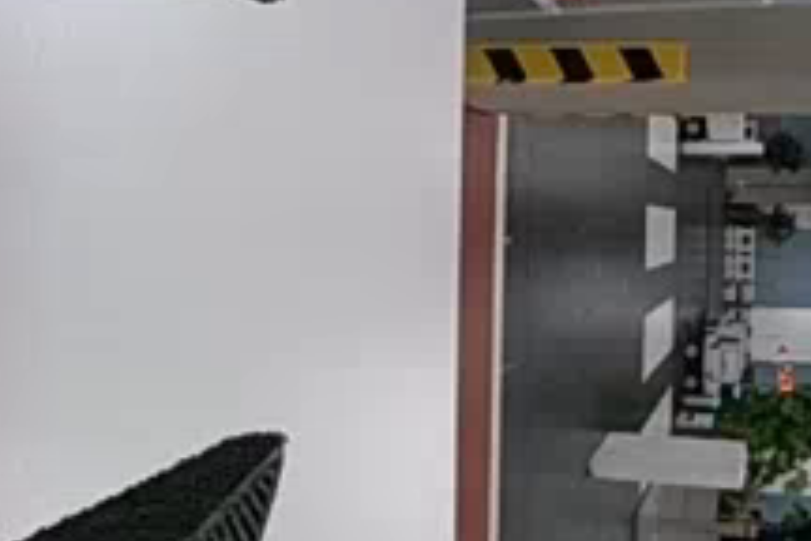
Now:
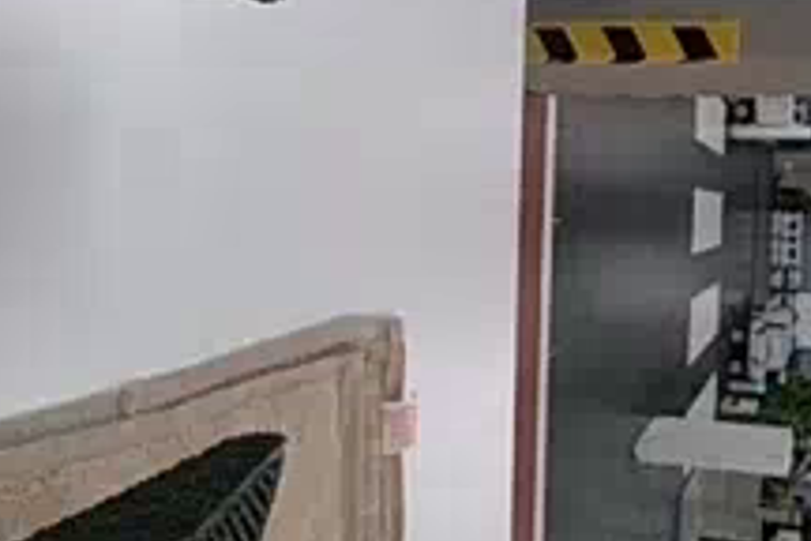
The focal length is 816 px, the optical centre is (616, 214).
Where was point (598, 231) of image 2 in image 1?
[551, 248]
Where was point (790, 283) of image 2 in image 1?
[743, 297]
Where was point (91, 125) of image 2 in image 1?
[44, 163]
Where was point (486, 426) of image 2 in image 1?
[429, 441]
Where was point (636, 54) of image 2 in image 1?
[584, 74]
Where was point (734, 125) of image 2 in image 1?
[685, 142]
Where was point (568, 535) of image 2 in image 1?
out of view
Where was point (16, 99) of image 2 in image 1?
out of view
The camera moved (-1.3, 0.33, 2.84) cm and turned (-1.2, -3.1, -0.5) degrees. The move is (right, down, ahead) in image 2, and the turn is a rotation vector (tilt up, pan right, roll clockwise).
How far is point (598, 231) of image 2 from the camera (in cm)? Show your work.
Match in image 1: (551, 248)
Lens distortion: small
With the camera's turn undone = (551, 248) rotated by (1.2, 3.1, 0.5) degrees = (595, 230)
Shift in x = 595 - 598 = -3 px, too small to triangulate
Estimated depth: about 401.4 cm
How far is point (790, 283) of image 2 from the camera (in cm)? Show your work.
Match in image 1: (743, 297)
Lens distortion: small
With the camera's turn undone = (743, 297) rotated by (1.2, 3.1, 0.5) degrees = (788, 282)
Shift in x = 788 - 790 = -2 px, too small to triangulate
Estimated depth: about 1054.1 cm
